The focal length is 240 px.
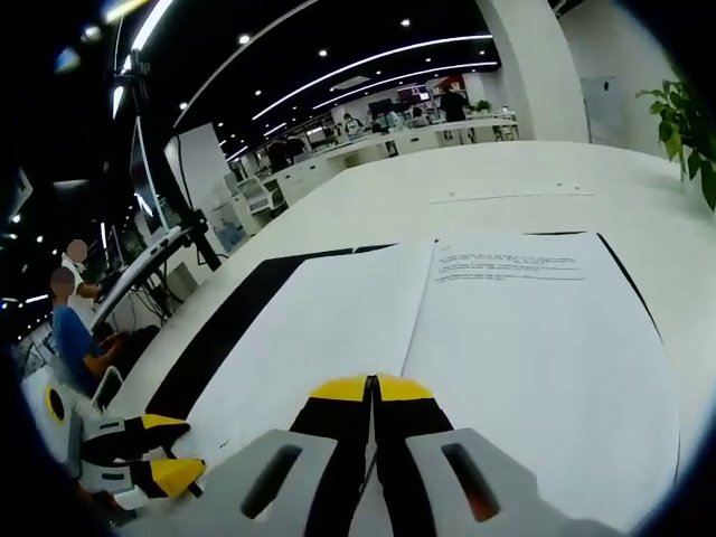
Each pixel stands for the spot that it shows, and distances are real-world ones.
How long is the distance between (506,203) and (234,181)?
3888 millimetres

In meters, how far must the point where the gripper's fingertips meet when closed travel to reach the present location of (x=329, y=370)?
0.040

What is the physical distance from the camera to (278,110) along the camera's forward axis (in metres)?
4.538

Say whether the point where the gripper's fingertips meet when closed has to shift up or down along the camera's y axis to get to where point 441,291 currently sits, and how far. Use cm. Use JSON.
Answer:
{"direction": "up", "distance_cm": 4.9}

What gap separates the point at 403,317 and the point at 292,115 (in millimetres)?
6398

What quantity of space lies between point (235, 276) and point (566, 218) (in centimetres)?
51.5

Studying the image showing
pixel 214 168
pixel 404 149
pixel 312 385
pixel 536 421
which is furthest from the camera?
pixel 214 168

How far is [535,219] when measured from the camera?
22.6cm

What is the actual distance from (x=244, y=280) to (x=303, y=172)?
7.909 ft

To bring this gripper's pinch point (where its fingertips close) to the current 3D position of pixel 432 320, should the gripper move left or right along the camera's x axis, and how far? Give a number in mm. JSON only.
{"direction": "right", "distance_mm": 41}

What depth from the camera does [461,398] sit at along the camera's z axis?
0.343 feet

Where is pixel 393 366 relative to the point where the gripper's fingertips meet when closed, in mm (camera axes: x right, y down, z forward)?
(12, -5, 12)

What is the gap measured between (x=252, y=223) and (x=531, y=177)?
3.416 m

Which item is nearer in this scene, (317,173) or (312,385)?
(312,385)

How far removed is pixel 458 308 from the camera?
0.157m

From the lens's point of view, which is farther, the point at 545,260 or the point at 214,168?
the point at 214,168

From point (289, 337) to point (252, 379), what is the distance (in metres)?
0.052

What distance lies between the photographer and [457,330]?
0.466 feet

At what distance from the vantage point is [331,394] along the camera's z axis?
87 millimetres

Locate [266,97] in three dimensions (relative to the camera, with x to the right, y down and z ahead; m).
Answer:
(-2.276, -4.019, 3.896)

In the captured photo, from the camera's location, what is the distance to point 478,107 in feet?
12.234

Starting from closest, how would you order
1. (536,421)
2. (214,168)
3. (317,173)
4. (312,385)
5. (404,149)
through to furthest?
(536,421)
(312,385)
(404,149)
(317,173)
(214,168)

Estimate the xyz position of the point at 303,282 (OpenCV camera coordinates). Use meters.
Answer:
(-0.075, 0.009, 0.273)

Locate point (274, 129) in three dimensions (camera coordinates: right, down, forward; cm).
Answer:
(-232.6, -366.7, 481.0)

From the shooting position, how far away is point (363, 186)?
59.2cm

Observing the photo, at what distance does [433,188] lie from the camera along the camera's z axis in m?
0.409
